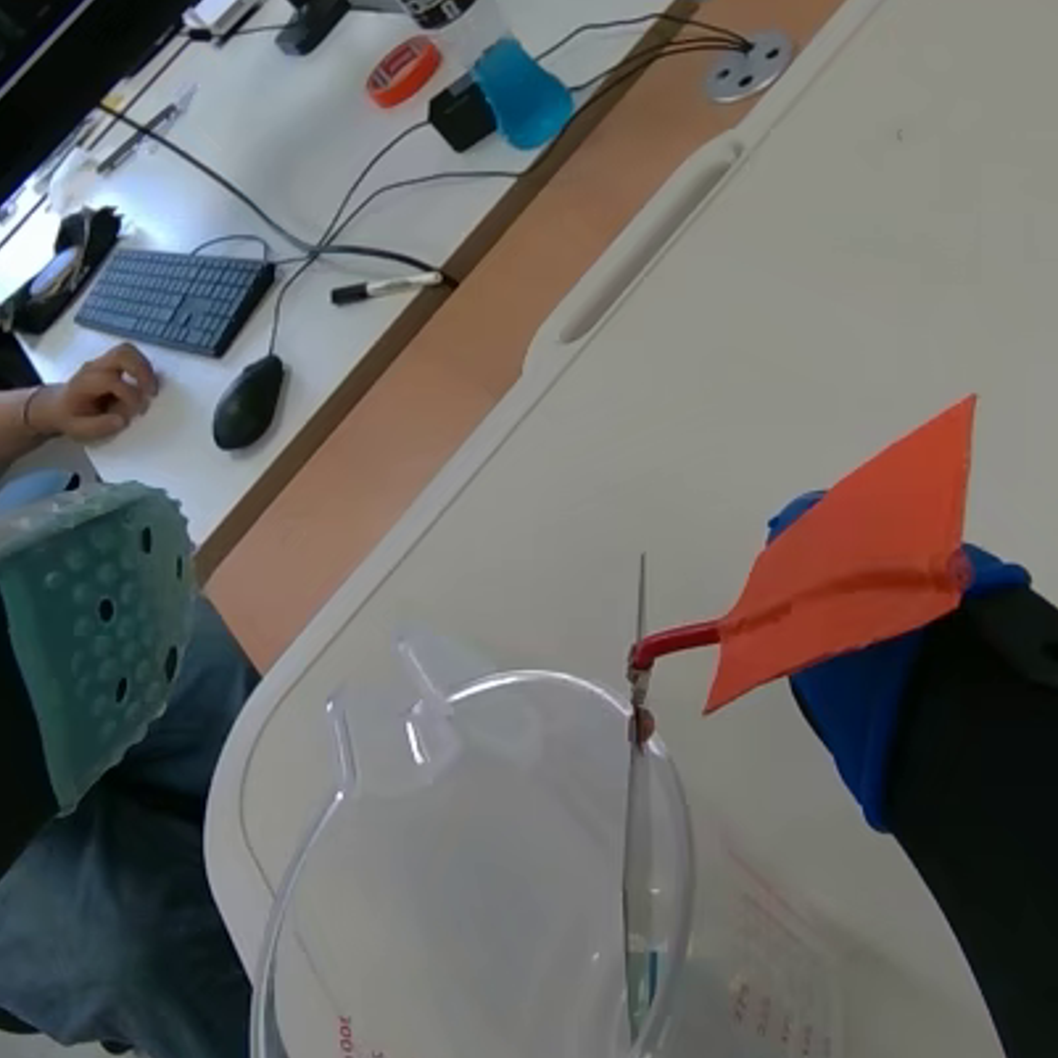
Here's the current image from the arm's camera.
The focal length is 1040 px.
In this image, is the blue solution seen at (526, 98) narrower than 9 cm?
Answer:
Yes
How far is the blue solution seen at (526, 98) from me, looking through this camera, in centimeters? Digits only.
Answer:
88.4
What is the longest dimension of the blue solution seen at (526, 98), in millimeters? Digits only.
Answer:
89
